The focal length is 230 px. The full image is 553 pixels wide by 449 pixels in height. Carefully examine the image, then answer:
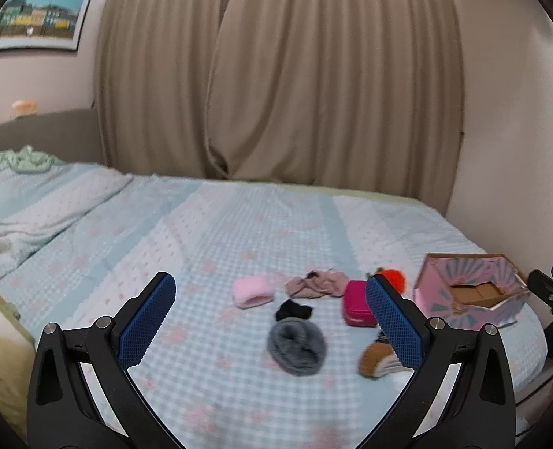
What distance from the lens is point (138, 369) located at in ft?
0.806

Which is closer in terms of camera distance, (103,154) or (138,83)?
(138,83)

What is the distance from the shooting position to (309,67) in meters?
0.852

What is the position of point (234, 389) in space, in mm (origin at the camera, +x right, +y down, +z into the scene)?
(-57, 236, 256)

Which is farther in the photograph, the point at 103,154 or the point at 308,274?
the point at 103,154

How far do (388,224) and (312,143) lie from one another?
545mm

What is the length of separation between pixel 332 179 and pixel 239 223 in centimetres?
61.6

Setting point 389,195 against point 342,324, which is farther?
point 389,195

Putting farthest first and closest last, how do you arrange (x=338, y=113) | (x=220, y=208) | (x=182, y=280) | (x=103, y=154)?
1. (x=103, y=154)
2. (x=338, y=113)
3. (x=220, y=208)
4. (x=182, y=280)

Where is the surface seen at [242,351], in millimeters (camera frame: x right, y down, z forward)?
(-52, 204, 317)

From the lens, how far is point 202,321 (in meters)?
0.361

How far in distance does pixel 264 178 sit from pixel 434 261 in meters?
0.830

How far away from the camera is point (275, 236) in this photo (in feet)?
2.127

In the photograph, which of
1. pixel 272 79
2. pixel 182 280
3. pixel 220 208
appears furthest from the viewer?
pixel 272 79

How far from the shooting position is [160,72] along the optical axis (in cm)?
86.9

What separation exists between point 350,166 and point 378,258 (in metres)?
0.654

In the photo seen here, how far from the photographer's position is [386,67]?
830mm

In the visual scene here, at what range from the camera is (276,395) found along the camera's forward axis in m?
0.252

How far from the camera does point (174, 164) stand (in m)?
1.094

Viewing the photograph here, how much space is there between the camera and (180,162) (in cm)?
108.9

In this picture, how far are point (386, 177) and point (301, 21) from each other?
929 millimetres

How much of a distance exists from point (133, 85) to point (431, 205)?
5.895 ft

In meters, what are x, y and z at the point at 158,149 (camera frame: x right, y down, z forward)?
(-0.646, -0.402, 1.061)
